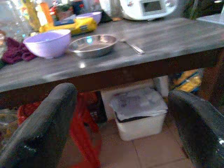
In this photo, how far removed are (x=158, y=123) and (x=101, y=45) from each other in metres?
0.685

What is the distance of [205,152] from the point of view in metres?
0.064

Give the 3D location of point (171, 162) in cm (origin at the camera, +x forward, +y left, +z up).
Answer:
(80.2, -34.3, -45.4)

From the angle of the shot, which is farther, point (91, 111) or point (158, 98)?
point (91, 111)

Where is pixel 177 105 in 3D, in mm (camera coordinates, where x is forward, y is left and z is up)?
(89, -42, -14)

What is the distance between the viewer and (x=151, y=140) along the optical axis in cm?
91.8

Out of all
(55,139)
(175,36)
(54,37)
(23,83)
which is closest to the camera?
(55,139)

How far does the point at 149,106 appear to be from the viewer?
32.50 inches

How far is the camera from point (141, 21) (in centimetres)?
60.5

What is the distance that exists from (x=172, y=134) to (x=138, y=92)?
1.189 feet

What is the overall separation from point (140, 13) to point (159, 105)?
19.86 inches

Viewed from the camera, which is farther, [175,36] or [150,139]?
[150,139]

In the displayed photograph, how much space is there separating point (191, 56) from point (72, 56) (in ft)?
1.045

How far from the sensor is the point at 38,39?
0.460 m

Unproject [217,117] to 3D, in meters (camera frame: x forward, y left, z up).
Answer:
(0.064, -0.048, -0.015)

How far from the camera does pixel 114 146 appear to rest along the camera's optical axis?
92.6cm

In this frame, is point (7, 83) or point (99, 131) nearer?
point (7, 83)

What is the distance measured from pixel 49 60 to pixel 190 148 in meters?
0.408

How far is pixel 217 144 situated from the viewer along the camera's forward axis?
0.186 ft

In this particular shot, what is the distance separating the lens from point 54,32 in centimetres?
46.3

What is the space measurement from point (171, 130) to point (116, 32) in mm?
771

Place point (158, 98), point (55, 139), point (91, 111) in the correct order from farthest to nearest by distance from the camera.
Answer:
1. point (91, 111)
2. point (158, 98)
3. point (55, 139)

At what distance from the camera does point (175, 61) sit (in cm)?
36.1
